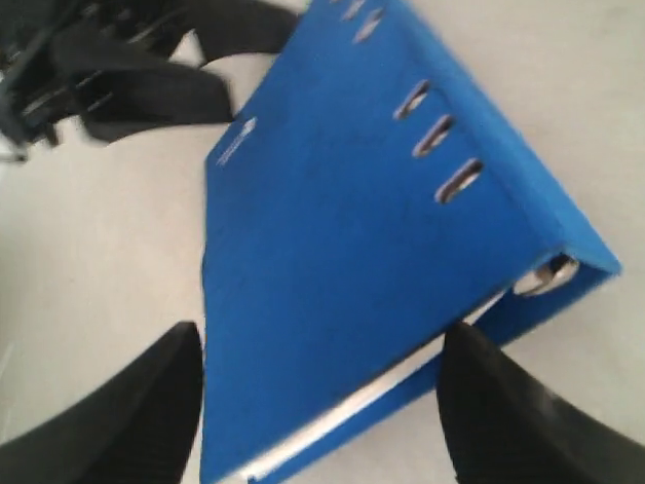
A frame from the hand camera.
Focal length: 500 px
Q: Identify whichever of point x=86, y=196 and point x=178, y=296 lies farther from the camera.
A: point x=86, y=196
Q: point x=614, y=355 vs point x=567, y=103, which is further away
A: point x=567, y=103
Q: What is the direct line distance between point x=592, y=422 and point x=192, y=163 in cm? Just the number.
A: 30.0
